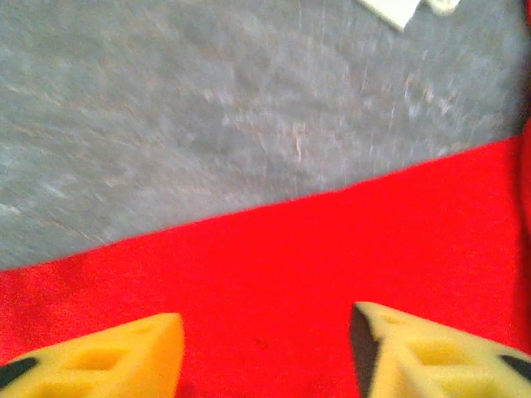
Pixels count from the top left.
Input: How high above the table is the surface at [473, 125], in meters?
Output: 0.000
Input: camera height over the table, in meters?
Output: 0.182
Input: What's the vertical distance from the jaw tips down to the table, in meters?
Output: 0.086
